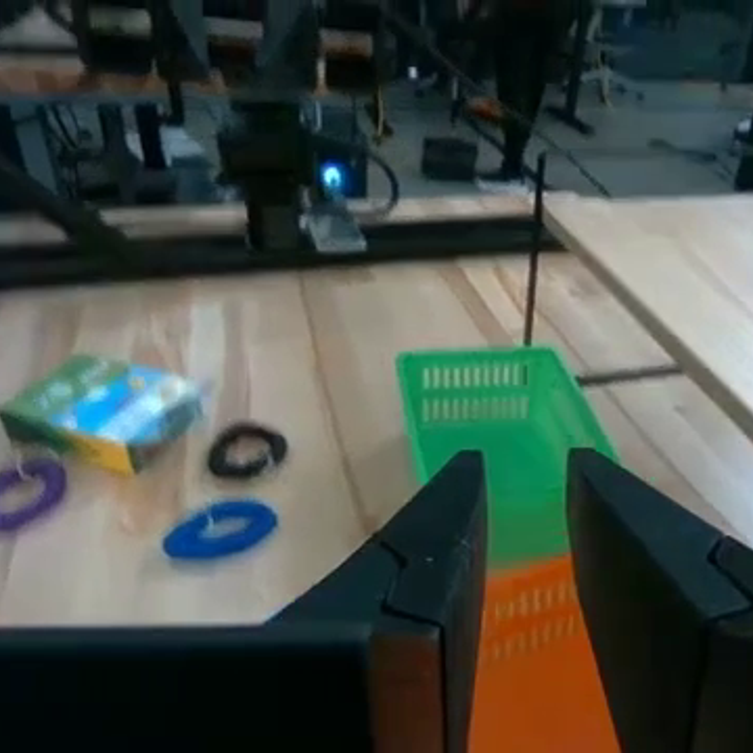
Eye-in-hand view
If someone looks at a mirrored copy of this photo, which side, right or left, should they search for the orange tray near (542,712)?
left
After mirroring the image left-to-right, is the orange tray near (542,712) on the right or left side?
left
